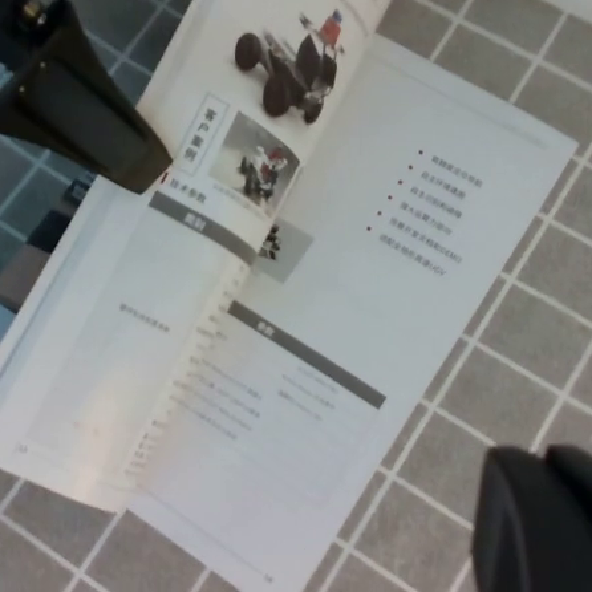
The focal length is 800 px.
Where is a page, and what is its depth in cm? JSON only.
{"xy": [422, 187], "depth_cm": 42.7}
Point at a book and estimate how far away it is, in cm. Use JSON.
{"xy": [230, 333], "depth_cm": 40.0}
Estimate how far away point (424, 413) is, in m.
0.395
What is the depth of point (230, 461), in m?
0.384
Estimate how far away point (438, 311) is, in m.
0.408
